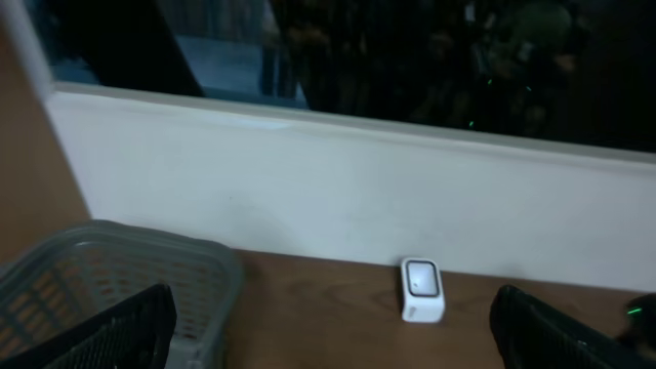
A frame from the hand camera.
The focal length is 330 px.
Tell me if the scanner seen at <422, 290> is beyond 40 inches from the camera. no
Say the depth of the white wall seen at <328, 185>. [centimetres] 73.8 centimetres
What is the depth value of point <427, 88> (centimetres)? 65.0 centimetres
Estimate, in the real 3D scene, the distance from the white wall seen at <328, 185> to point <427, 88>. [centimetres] 28.5 centimetres
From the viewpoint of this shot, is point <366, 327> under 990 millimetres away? yes
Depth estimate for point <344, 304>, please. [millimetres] 767 millimetres
